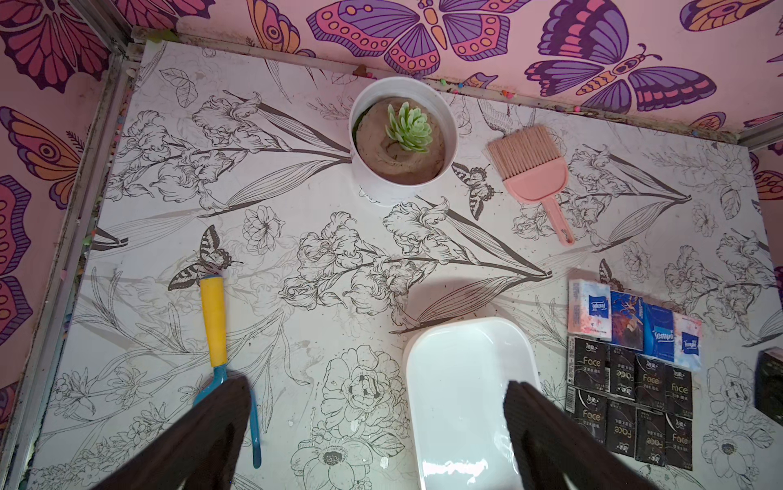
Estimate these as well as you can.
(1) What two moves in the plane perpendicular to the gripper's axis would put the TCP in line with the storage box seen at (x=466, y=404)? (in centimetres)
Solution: right by 11.7, down by 27.0
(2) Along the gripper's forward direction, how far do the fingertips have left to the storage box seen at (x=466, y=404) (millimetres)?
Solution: 179
